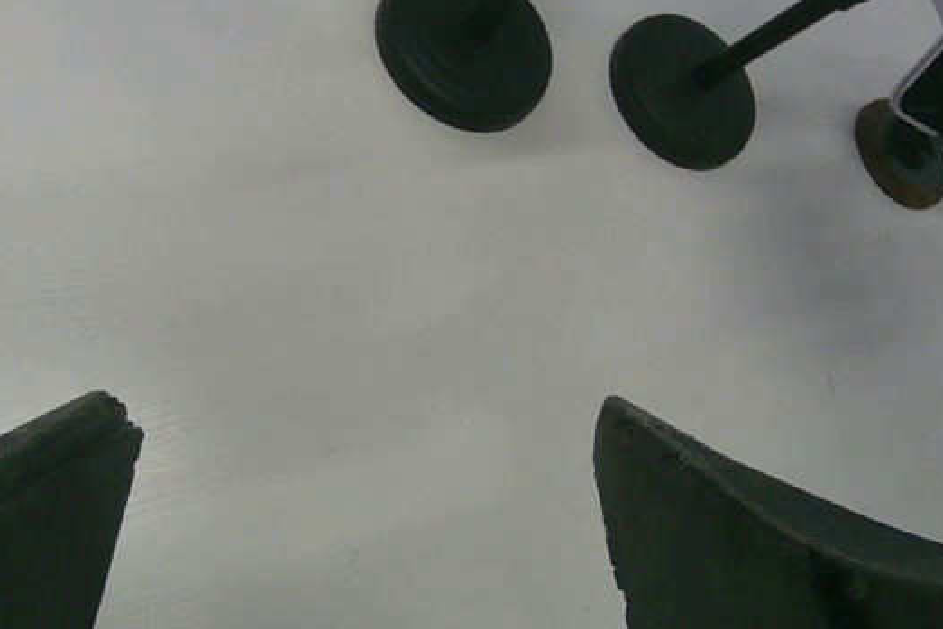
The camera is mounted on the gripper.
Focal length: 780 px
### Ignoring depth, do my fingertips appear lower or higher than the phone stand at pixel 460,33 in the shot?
Lower.

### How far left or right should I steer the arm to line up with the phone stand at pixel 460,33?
0.045 meters to the right.

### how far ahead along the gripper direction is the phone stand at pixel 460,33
0.333 meters.

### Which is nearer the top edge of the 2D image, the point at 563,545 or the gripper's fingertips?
The gripper's fingertips.

